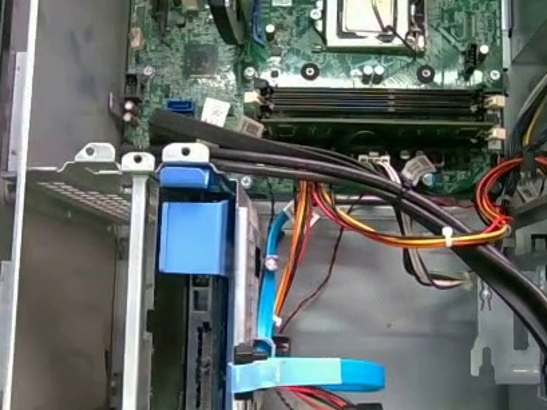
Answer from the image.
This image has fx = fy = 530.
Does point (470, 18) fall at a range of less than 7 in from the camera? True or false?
false
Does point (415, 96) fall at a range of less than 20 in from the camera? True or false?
true
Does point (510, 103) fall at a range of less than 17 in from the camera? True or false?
true
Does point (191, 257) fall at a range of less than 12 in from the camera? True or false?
true
